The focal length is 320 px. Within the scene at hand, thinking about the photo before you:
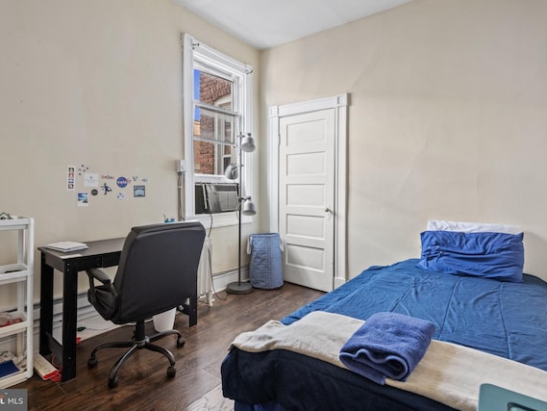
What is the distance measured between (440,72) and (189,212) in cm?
274

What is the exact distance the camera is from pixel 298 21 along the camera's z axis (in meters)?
3.43

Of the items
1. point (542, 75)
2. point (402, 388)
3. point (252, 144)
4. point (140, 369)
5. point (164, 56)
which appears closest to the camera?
point (402, 388)

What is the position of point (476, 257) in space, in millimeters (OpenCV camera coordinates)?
(1538, 393, 2439)

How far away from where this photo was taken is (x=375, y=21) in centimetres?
329

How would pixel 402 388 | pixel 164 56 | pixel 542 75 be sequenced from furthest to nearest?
1. pixel 164 56
2. pixel 542 75
3. pixel 402 388

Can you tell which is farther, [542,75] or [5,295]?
[542,75]

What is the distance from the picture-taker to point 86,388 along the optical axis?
6.07ft

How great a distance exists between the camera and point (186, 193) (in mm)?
3224

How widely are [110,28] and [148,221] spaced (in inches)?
65.2

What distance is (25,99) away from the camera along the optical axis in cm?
215

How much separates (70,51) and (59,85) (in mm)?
283

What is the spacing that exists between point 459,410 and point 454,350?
13.5 inches

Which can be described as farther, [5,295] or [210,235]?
[210,235]

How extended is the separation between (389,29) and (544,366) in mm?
3101

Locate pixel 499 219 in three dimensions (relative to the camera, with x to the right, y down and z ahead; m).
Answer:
(1.89, 0.12, 2.70)

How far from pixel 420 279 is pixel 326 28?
2.86 meters

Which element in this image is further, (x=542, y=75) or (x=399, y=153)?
(x=399, y=153)

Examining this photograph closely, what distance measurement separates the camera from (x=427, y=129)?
119 inches

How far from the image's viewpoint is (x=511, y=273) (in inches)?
89.7

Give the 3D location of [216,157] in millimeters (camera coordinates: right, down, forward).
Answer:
(-671, -569, 3745)

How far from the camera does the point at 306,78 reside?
377cm

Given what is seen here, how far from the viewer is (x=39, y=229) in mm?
2240
